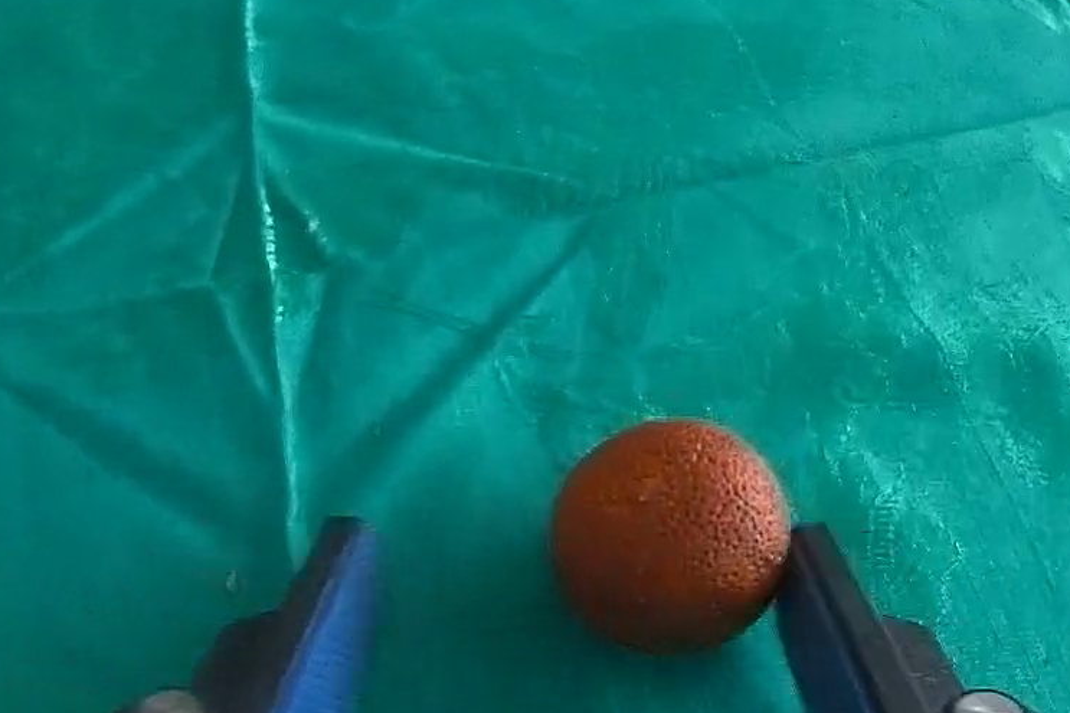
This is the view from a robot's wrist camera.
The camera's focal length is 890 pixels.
Width-wise, the orange near (667, 525) comes in at 31mm.
The range from the camera to the orange near (667, 525) is 108mm.
